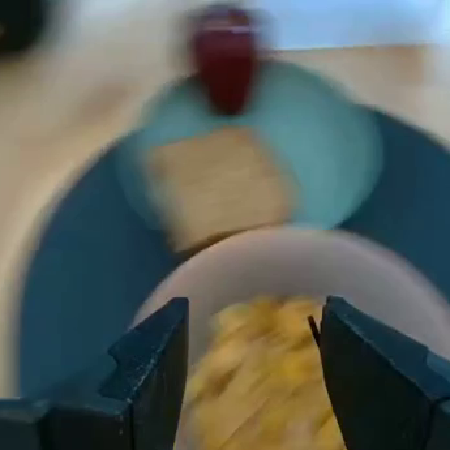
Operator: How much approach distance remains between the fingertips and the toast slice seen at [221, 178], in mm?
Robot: 207 millimeters
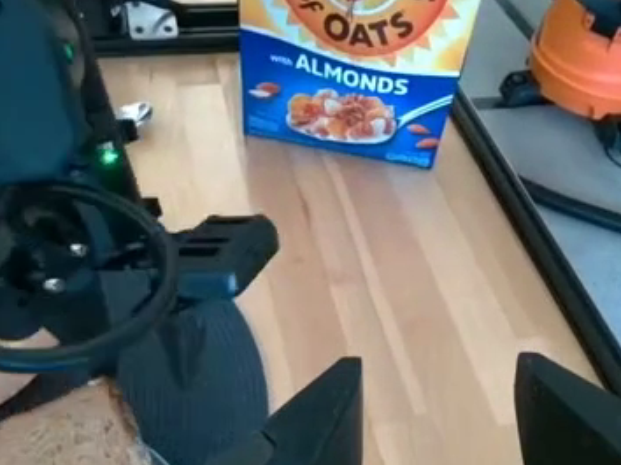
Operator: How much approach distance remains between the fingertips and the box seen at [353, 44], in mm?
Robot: 422 millimeters
